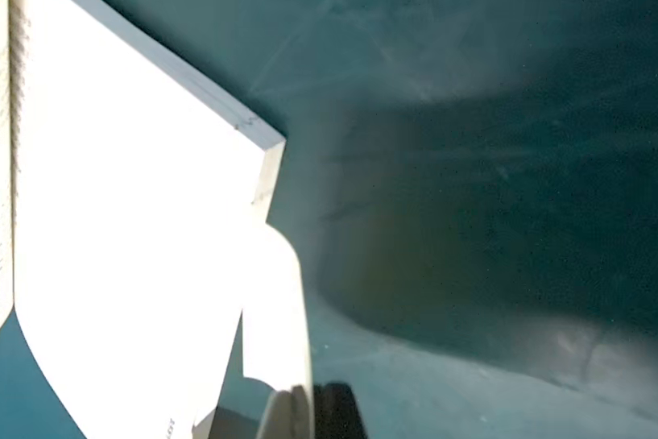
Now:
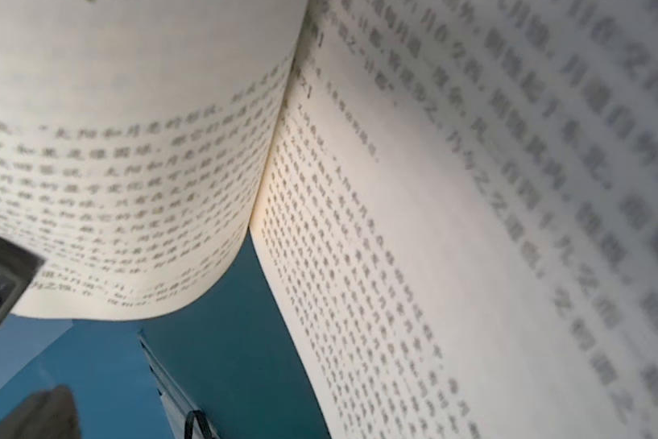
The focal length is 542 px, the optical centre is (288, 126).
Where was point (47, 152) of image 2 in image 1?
out of view
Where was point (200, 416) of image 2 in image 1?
out of view
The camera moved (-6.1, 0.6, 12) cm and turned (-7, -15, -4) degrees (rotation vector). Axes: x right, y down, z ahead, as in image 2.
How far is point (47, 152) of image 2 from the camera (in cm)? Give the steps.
Same point in image 1: out of view, so can't triangulate
Estimated depth ≈ 8.5 cm
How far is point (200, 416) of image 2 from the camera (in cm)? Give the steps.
Same point in image 1: out of view, so can't triangulate
Estimated depth ≈ 41.0 cm
